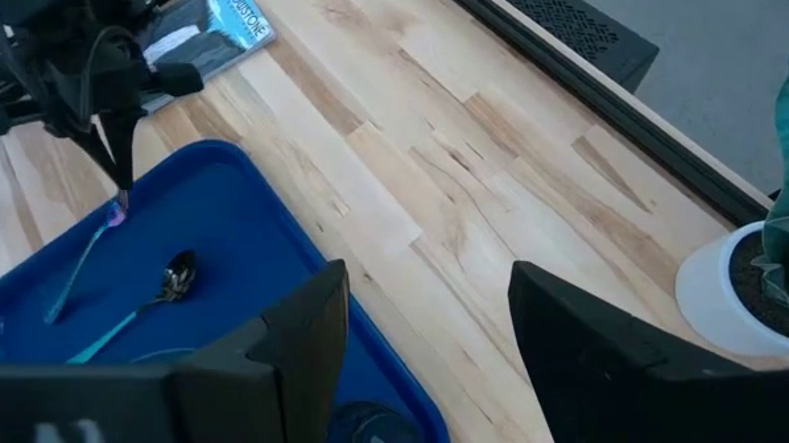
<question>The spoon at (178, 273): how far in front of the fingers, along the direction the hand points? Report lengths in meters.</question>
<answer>I'd say 0.299m.</answer>
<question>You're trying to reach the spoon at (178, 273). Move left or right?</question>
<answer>The spoon at (178, 273)? left.</answer>
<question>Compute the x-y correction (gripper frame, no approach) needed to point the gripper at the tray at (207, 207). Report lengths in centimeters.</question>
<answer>Move 22.4cm left and 11.4cm down.</answer>
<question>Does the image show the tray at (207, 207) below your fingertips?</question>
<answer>No.</answer>
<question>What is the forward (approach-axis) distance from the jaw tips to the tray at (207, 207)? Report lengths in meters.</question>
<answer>Looks like 0.366m.</answer>
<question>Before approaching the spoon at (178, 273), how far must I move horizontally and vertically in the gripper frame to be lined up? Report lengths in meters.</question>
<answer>It's 0.235m left and 0.163m down.</answer>
